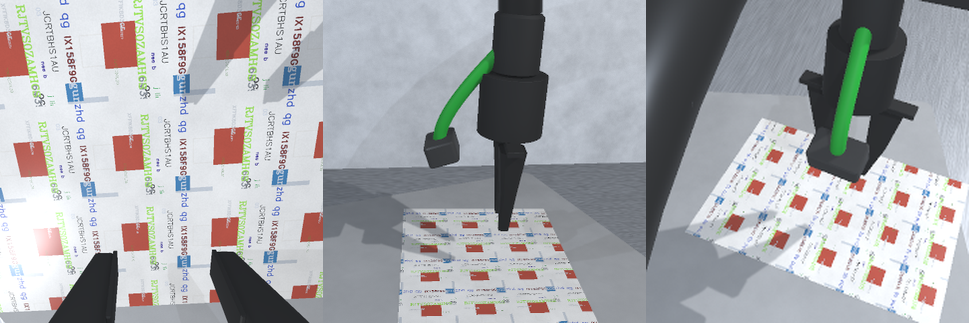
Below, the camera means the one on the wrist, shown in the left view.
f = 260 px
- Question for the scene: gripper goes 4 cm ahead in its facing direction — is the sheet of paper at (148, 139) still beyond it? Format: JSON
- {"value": true}
